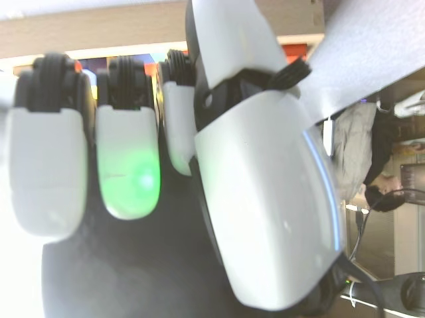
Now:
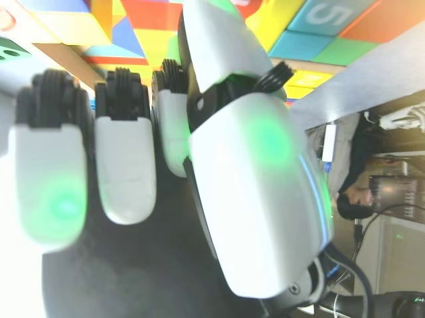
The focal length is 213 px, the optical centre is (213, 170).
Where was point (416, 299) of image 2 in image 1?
[422, 279]
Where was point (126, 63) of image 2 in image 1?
hidden
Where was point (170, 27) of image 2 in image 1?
hidden
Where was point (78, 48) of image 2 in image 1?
hidden
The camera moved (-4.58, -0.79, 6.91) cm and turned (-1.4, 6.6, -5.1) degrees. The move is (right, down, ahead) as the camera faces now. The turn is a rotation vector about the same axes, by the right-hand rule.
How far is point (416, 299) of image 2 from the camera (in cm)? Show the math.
In image 1: (422, 279)
Lens distortion: too large to triangulate
Estimated depth ≈ 41.4 cm
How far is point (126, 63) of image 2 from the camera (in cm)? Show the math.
In image 1: hidden, so can't triangulate
Estimated depth ≈ 23.7 cm
